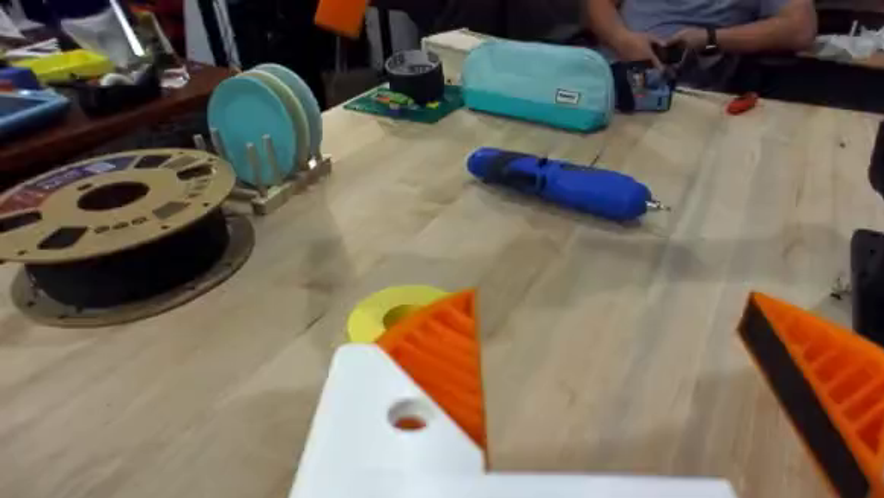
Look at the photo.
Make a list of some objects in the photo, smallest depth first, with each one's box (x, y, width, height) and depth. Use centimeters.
- yellow tape roll: [347, 285, 100, 58], 42.5 cm
- black filament spool: [24, 207, 206, 104], 45.7 cm
- blue electric screwdriver: [467, 148, 201, 73], 54.2 cm
- teal plate: [208, 75, 89, 111], 59.1 cm
- teal plate: [254, 64, 69, 91], 60.6 cm
- teal pencil case: [463, 40, 152, 91], 75.3 cm
- black tape roll: [385, 50, 59, 55], 80.0 cm
- green circuit board: [344, 85, 120, 38], 81.5 cm
- white box: [421, 29, 75, 56], 95.5 cm
- yellow plastic tray: [14, 49, 99, 35], 130.9 cm

